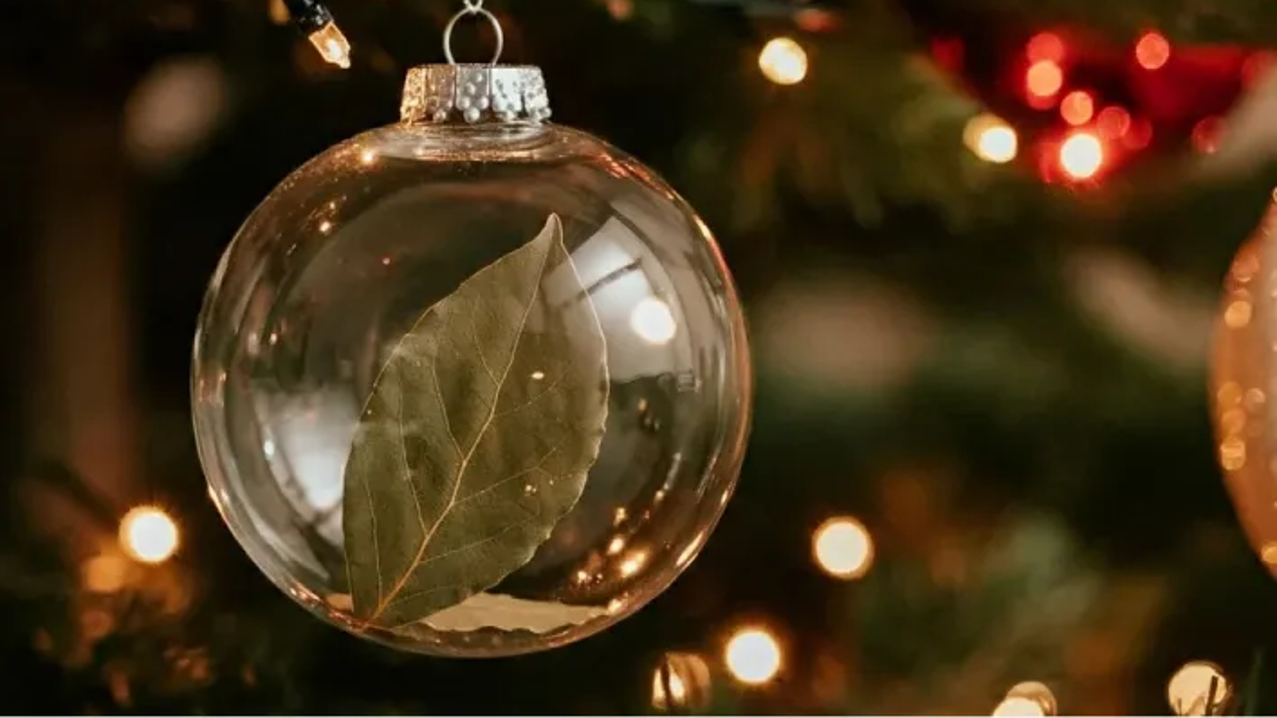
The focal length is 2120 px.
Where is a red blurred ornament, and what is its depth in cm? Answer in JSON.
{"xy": [1099, 94], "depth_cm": 45.9}
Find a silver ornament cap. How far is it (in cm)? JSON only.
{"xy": [475, 94], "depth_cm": 31.3}
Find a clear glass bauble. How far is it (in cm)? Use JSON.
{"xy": [469, 376], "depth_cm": 29.5}
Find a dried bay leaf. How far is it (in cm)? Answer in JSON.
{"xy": [477, 435], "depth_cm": 29.6}
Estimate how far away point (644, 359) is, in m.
0.303
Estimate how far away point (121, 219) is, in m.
0.487
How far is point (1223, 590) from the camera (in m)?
0.475
